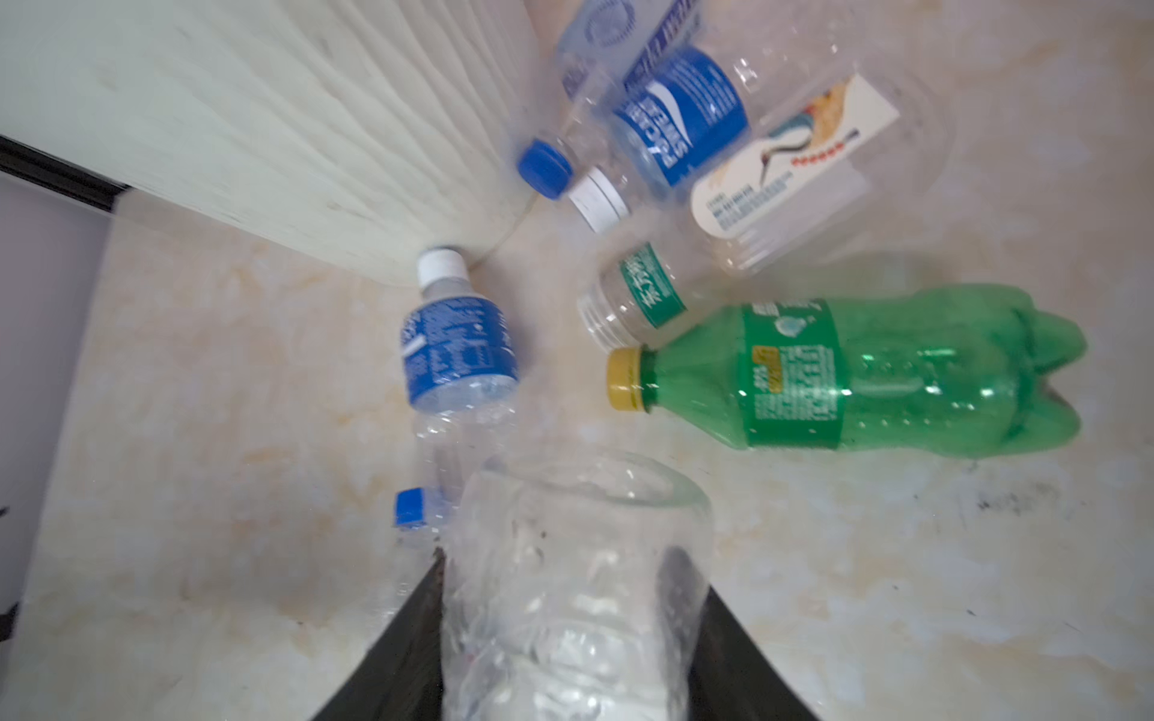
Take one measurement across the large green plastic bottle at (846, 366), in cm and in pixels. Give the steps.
Actual size: about 5.4 cm
Edges: (843, 448), (849, 300)
Apparent size = sqrt((849 - 843)^2 + (448 - 300)^2) = 148 px
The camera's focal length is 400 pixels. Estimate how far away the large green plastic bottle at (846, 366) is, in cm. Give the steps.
Distance from the camera = focal length * actual size / apparent size = 400 * 5.4 / 148 = 14.6 cm
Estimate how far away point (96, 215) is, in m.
0.583
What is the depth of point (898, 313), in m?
0.150
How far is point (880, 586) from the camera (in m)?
0.176
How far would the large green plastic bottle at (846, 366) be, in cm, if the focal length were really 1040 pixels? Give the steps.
Distance from the camera = focal length * actual size / apparent size = 1040 * 5.4 / 148 = 37.9 cm
